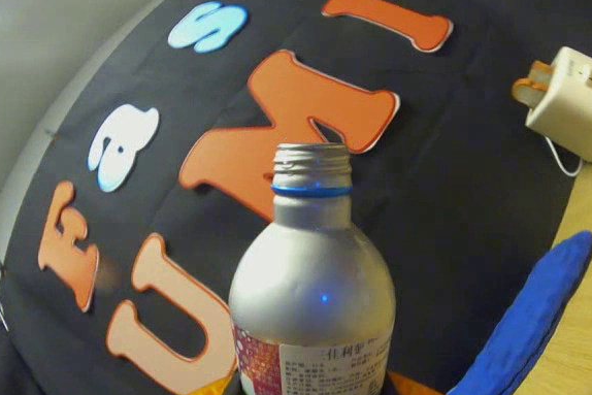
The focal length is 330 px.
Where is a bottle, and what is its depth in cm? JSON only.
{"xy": [309, 289], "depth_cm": 9.3}
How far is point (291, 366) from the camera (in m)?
0.098
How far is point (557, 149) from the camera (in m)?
0.455
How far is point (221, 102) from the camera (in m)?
0.578
